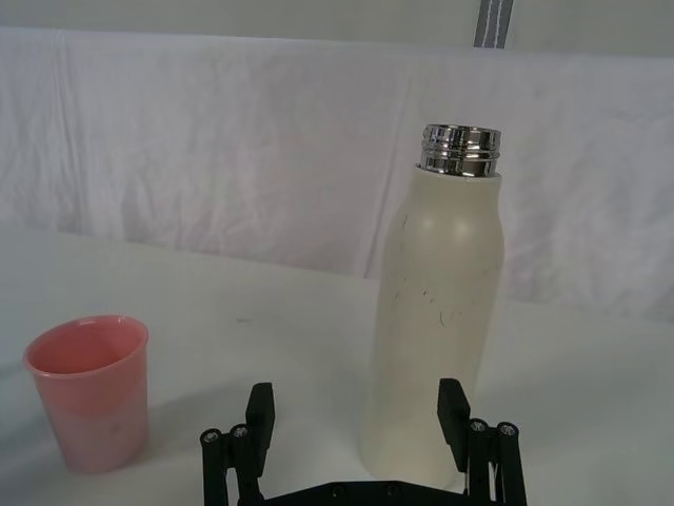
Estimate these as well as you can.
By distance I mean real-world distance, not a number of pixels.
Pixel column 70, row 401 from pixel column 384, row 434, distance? 7.4 inches
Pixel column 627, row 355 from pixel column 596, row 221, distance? 7.8 inches
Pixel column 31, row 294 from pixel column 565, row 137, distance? 27.0 inches
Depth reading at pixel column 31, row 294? 19.1 inches
